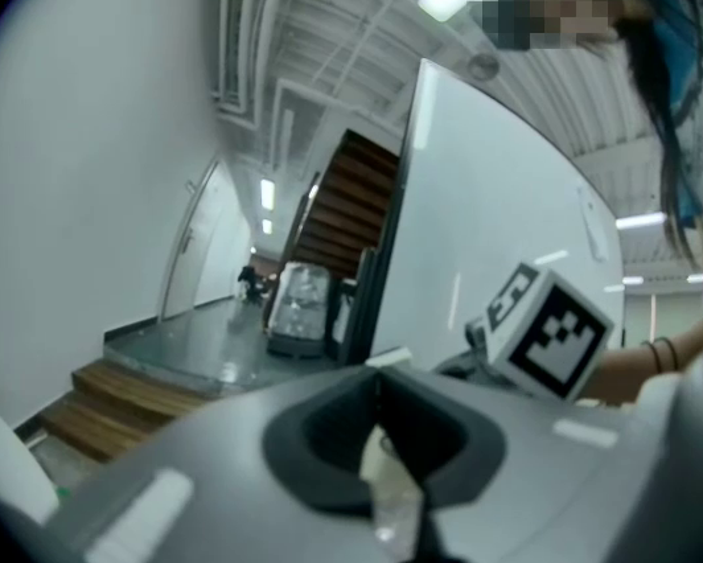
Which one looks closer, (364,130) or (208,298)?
(364,130)

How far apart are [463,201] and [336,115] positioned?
191.8 cm

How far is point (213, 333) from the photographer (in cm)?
253.2

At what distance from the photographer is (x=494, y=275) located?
11.87 inches

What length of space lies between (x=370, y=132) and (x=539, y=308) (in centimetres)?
219.5

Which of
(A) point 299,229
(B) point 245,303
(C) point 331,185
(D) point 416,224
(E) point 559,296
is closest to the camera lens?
(E) point 559,296

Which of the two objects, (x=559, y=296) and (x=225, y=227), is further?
(x=225, y=227)

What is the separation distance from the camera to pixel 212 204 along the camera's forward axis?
2.366m

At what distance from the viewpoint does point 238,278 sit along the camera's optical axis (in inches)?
158.82

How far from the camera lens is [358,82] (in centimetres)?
127.5

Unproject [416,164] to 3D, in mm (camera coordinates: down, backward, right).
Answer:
(-205, -302, 111)

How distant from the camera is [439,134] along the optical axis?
12.42 inches

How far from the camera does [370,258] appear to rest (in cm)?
26.9

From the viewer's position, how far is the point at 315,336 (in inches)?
94.01

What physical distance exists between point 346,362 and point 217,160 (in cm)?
286.8

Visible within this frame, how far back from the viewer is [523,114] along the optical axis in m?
0.957

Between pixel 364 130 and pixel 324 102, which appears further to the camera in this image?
pixel 364 130

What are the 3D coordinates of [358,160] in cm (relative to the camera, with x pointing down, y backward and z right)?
(-140.9, -208.7, 5.9)

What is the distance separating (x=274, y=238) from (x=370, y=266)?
4.080 meters

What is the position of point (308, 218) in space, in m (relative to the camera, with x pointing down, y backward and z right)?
(-0.835, -2.588, -0.587)

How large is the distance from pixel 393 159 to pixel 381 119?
22.73 inches

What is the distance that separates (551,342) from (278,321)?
2.511 metres

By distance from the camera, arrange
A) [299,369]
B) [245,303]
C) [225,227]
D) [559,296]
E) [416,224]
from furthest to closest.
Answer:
[245,303], [225,227], [299,369], [416,224], [559,296]
